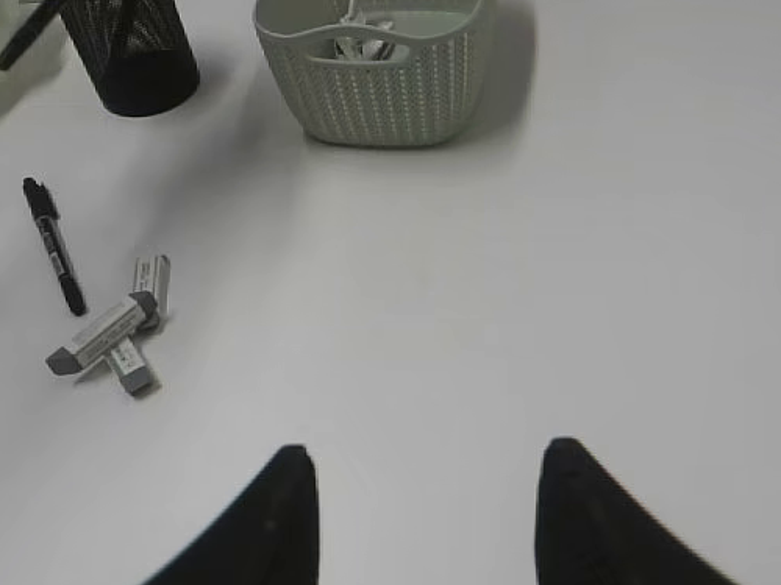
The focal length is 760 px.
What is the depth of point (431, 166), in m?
0.524
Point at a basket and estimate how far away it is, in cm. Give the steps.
Pixel: (414, 97)
Endpoints: (272, 70), (485, 70)
Apparent span = 485 - 272 = 213 px
Physical span ≈ 13.8 cm
Depth = focal length · physical span / apparent span = 760 · 13.8 / 213 = 49.2 cm
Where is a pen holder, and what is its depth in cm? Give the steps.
Pixel: (130, 38)
Endpoints: (84, 66), (183, 30)
Apparent span = √((183 - 84)² + (66 - 30)²) = 105 px
Physical span ≈ 7.5 cm
Depth = focal length · physical span / apparent span = 760 · 7.5 / 105 = 54.3 cm
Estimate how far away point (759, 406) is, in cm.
39.0
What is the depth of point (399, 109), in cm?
50.0
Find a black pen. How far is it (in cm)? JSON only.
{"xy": [39, 202], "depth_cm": 52.0}
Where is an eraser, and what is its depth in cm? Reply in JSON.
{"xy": [138, 308], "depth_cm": 43.4}
